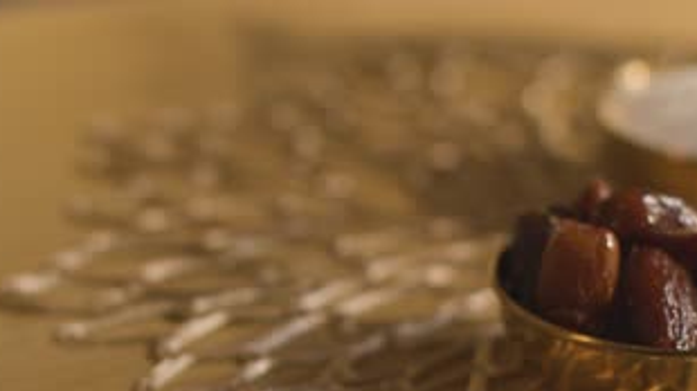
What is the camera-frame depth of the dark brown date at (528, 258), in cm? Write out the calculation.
Edge pixels: (543, 211), (517, 300)
Actual size across the view ≈ 2.6 cm
Size in pixels = √((543 − 517)² + (300 − 211)²) = 93 px
Focal length ≈ 2170 px
Distance = focal length × actual size / size in pixels = 2170 × 2.6 / 93 = 60.7 cm
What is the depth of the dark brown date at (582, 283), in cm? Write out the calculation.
Edge pixels: (589, 223), (567, 328)
Actual size across the view ≈ 2.9 cm
Size in pixels = √((589 − 567)² + (328 − 223)²) = 107 px
Distance = focal length × actual size / size in pixels = 2170 × 2.9 / 107 = 58.8 cm
